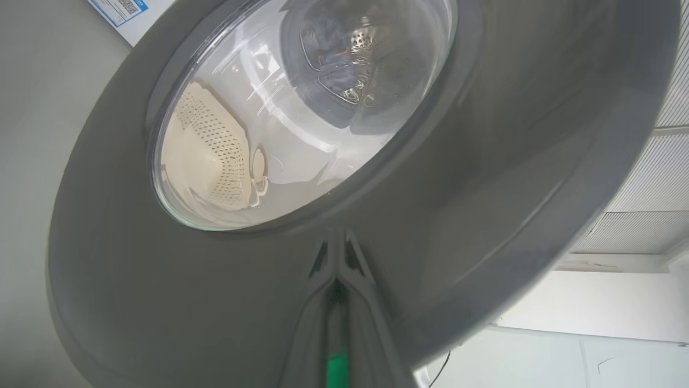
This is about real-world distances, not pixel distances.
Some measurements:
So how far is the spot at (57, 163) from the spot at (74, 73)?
16.0 cm
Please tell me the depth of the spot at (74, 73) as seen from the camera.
42.4 cm
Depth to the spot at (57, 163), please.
39.9 cm
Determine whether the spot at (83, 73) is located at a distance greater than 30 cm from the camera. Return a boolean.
true
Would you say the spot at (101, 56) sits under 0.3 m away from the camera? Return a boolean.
false
